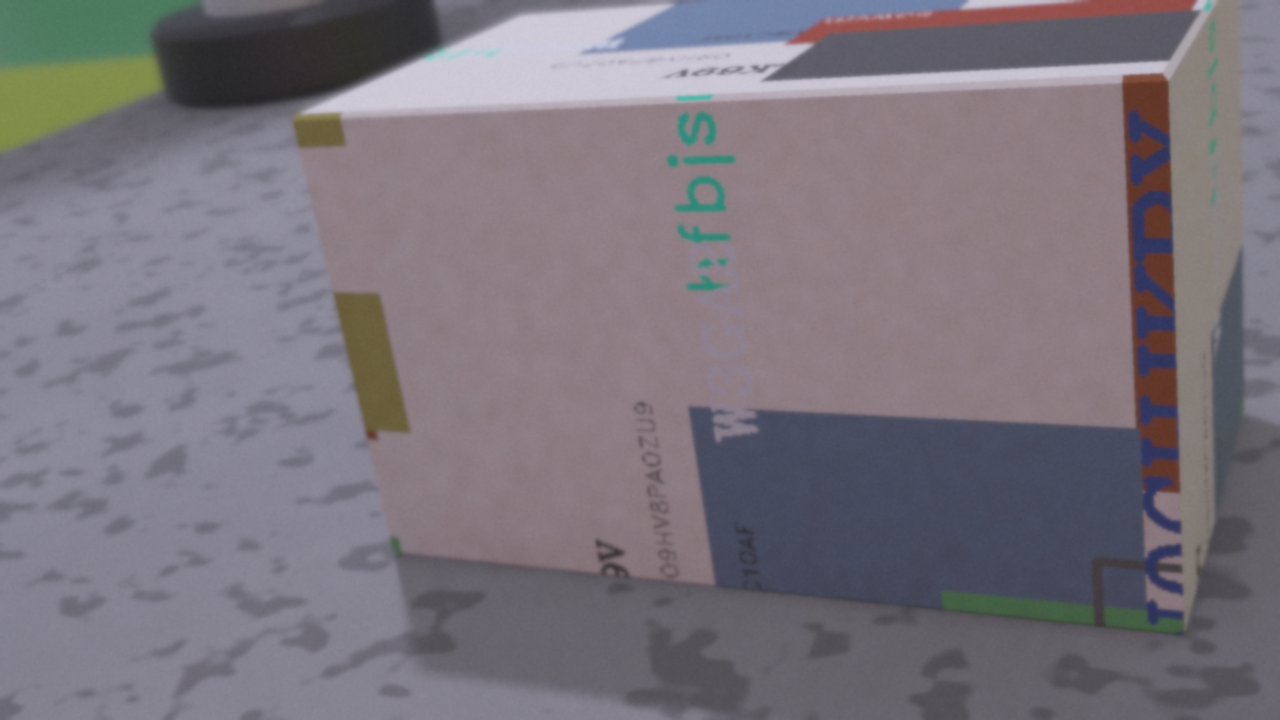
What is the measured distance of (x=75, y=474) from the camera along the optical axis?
12.62 inches

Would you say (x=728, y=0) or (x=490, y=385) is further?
(x=728, y=0)

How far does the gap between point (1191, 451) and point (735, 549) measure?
0.066m

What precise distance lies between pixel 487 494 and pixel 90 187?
0.372 meters

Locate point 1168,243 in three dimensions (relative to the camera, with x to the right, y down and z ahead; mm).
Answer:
(63, -14, 189)

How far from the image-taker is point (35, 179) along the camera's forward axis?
1.963ft

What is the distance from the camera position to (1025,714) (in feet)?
0.654

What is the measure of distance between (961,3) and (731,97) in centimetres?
5.4

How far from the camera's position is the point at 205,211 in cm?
51.1

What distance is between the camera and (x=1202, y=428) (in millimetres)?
219

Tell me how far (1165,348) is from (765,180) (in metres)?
0.055

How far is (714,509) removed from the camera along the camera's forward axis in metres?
0.234

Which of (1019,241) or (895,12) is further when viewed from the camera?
(895,12)

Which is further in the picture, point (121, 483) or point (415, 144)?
point (121, 483)

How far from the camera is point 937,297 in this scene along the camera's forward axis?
20.5cm

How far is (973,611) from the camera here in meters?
0.222

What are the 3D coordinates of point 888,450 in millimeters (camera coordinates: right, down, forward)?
(34, 12, 217)
